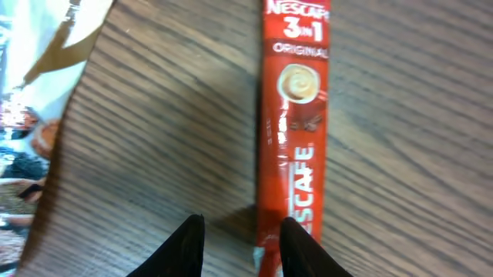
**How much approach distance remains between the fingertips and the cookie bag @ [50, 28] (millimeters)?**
Roughly 32 millimeters ahead of the tips.

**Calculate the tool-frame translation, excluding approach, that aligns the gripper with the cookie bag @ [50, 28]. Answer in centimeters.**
Go 7.5 centimeters left and 7.0 centimeters up.

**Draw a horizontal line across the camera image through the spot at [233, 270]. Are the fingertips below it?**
No.

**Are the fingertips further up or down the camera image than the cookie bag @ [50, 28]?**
In the camera image, the fingertips appear further down.

